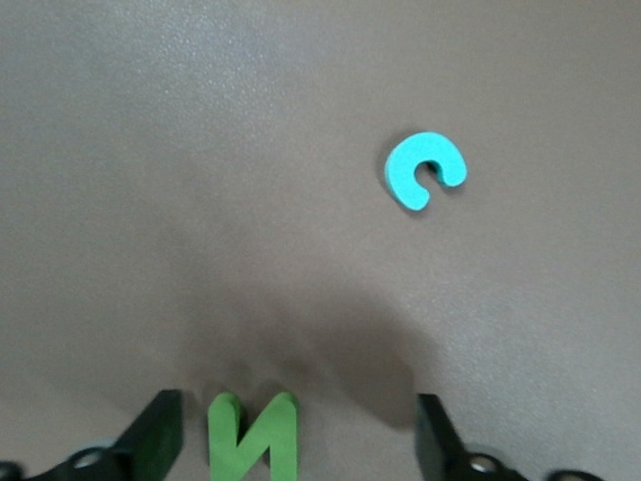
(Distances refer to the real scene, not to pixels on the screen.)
- spatial distance pixel column 237, row 339 to pixel column 267, row 189: 53 millimetres
- distance from camera to pixel column 170, row 23: 145 millimetres
- direct distance pixel column 310, row 460–pixel column 170, row 23: 158 millimetres
